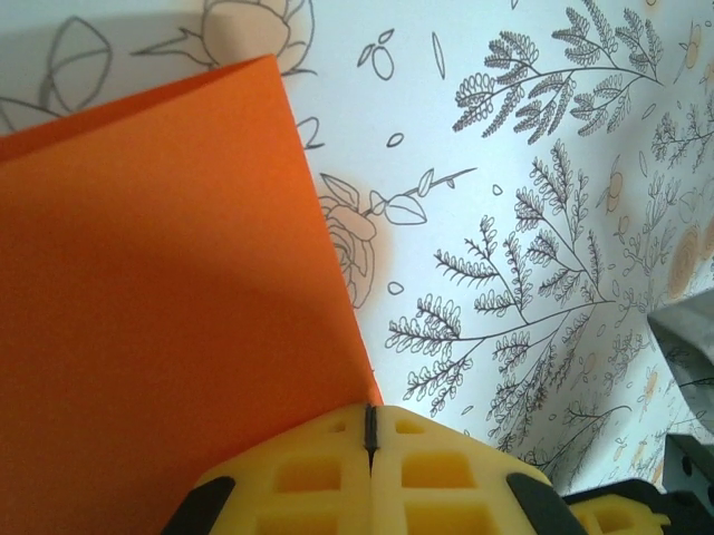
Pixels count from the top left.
Query: I want to know how far the surface at (404, 74) is from the camera.
Result: 8.0 cm
Query: dist the surface at (404, 74) to the surface at (427, 171)?
Result: 1.9 cm
Query: closer one? the surface at (351, 369) / the surface at (575, 95)
Result: the surface at (351, 369)
Query: Can you tell how far the surface at (427, 171) is from the camera?
Result: 9.0 cm
Query: How far does the camera sit from the surface at (302, 336)?
Result: 7.5 cm
Query: I need the actual distance from the surface at (412, 88) to the surface at (302, 336), not the on-screen one.
Result: 5.0 cm
Query: depth of the surface at (412, 88)
Result: 8.2 cm
Query: Less than 4 cm between the lens and the surface at (305, 194)?
Result: no
